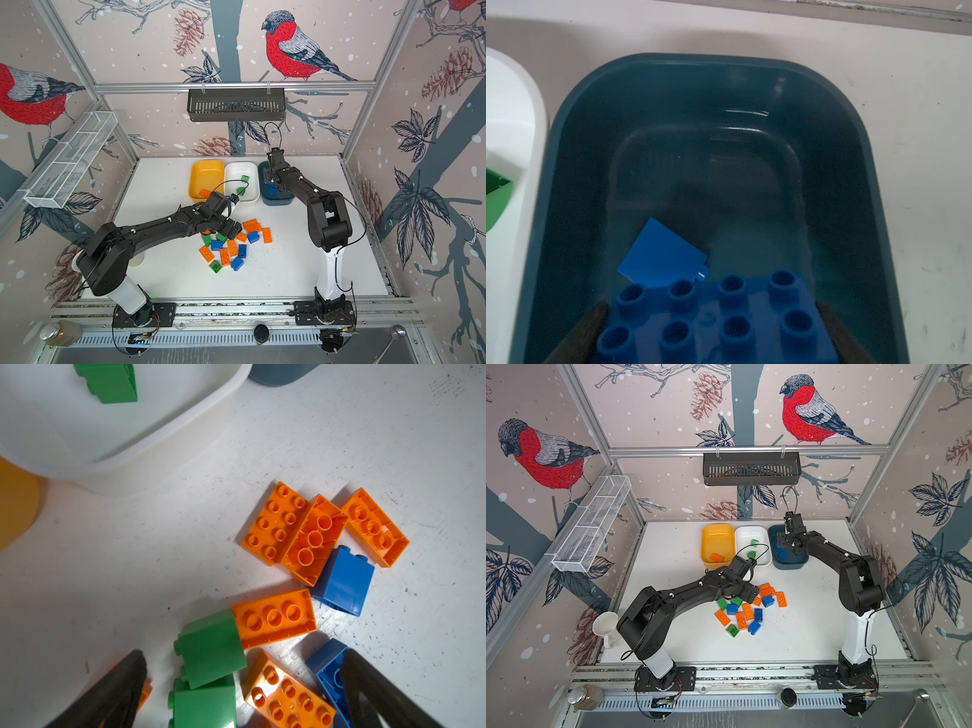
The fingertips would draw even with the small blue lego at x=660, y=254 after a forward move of 5 centimetres.
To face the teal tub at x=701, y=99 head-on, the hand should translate 0 centimetres left and 3 centimetres up.
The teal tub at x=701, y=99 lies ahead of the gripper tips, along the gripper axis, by 12 centimetres.
